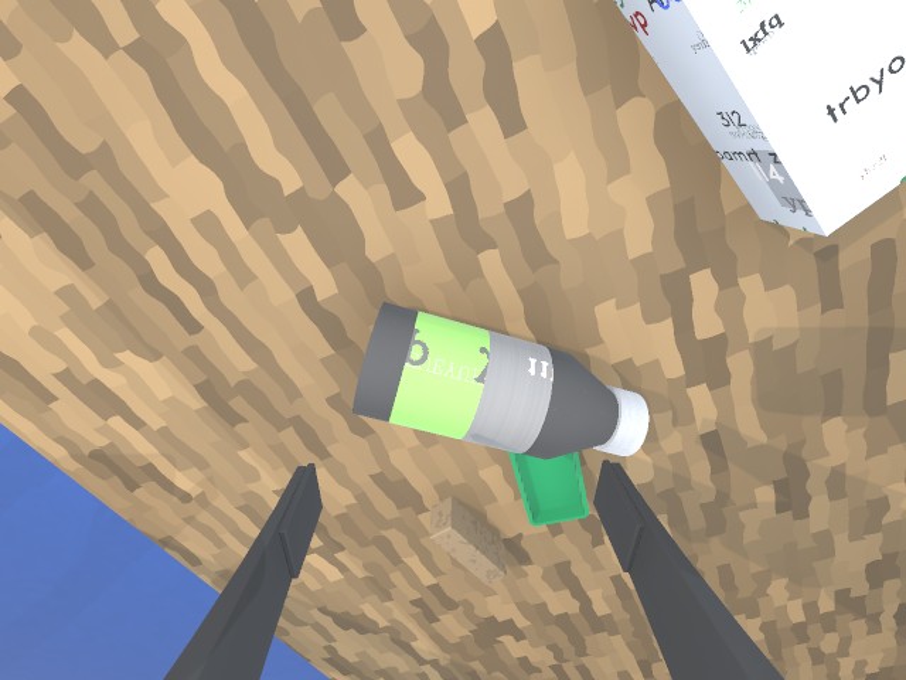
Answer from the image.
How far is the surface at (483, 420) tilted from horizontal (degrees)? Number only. 1
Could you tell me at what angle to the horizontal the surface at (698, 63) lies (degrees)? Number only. 90
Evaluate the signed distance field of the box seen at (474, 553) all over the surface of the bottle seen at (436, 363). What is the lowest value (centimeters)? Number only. 7
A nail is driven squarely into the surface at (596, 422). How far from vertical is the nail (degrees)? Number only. 34
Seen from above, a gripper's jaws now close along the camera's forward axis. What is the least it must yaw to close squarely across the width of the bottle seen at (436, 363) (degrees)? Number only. 17
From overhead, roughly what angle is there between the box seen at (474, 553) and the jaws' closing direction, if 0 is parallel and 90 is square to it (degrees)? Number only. 52
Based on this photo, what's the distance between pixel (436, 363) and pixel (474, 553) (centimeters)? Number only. 15
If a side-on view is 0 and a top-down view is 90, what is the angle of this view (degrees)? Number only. 63
